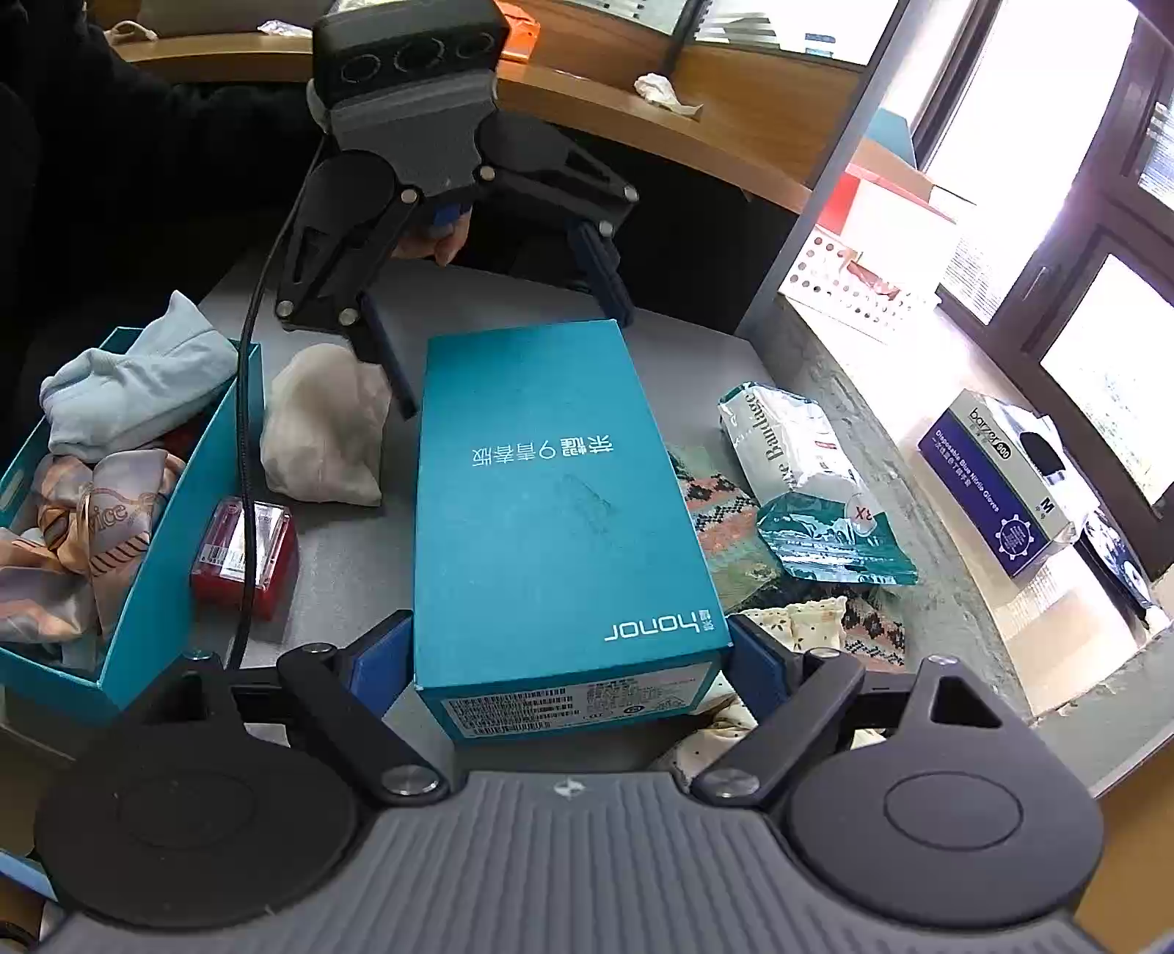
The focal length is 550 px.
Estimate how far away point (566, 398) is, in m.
0.186
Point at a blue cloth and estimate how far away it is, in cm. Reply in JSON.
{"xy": [108, 402], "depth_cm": 13.6}
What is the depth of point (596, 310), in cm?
43.2
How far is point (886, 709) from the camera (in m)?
0.080
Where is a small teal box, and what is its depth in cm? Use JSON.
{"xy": [569, 604], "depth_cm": 13.5}
